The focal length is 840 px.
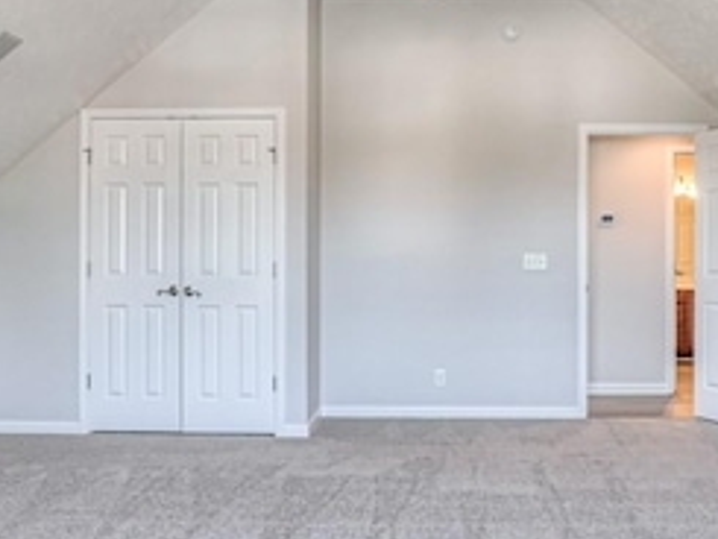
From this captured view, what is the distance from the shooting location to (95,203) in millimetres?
5664

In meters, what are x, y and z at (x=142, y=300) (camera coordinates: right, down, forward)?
(-1.39, 0.19, 5.62)

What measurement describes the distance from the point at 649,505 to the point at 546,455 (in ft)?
3.24

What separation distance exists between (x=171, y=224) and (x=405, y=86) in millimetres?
1874

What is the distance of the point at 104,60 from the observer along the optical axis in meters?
5.25

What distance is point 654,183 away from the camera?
272 inches

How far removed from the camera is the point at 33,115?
5.28m

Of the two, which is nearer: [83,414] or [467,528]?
[467,528]

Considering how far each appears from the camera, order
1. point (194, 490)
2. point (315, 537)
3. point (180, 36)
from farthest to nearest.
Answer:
point (180, 36)
point (194, 490)
point (315, 537)

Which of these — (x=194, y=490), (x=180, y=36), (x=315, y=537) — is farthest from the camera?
(x=180, y=36)

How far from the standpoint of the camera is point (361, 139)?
5949 mm

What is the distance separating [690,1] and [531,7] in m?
1.43

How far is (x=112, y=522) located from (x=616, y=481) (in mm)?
2475

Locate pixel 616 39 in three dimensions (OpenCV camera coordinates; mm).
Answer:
(1828, -1628, 5751)

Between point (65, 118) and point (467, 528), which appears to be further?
point (65, 118)

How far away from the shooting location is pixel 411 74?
591 centimetres

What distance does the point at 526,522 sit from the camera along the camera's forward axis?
3.73m

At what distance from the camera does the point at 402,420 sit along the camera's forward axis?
5833 millimetres

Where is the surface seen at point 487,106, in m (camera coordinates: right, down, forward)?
(0.93, -1.16, 5.87)

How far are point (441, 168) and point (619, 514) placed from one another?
2.84 meters

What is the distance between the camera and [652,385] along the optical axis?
6883mm

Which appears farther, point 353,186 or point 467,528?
point 353,186

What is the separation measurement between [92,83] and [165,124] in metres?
0.50
